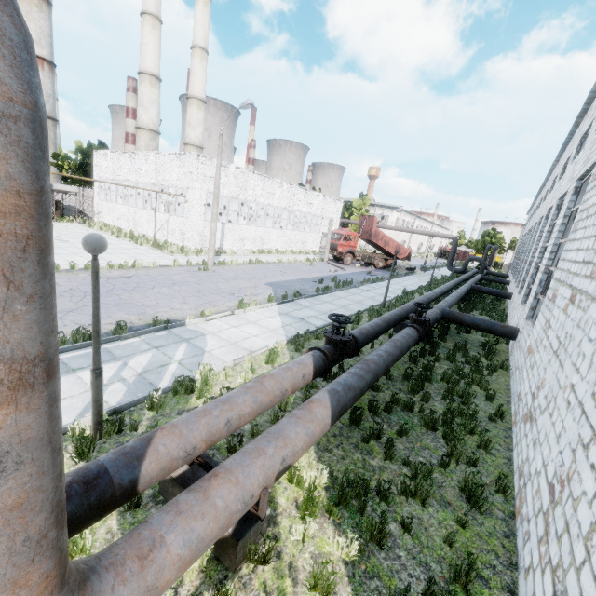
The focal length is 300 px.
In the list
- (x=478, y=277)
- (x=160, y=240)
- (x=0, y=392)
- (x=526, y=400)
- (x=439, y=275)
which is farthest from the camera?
(x=439, y=275)

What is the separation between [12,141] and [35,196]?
8.1 inches

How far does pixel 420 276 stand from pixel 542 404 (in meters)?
31.9

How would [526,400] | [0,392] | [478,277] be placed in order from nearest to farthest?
[0,392], [526,400], [478,277]

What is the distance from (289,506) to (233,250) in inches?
1074

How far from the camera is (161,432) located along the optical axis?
3736 mm

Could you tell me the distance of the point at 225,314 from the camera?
38.8 feet

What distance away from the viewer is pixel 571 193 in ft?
34.6

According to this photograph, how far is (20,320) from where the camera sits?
1.25 m

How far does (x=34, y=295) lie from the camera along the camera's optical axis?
4.24ft

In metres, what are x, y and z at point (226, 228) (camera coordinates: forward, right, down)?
(28.38, -6.78, -6.61)

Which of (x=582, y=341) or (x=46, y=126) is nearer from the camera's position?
(x=46, y=126)

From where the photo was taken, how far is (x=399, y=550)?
4.08 metres

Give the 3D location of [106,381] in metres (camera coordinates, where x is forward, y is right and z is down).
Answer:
(6.65, -4.27, 1.86)

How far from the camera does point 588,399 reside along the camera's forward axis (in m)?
3.66

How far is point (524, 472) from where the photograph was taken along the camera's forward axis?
5.21m

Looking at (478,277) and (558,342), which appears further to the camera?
(478,277)

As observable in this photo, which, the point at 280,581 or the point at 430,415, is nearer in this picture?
the point at 280,581

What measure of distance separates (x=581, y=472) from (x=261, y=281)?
55.2 feet

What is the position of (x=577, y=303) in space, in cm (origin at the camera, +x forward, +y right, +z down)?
(541, 508, 9)

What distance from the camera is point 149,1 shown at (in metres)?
34.8

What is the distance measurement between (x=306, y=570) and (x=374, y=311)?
40.0 ft

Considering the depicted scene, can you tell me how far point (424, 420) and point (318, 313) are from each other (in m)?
7.92
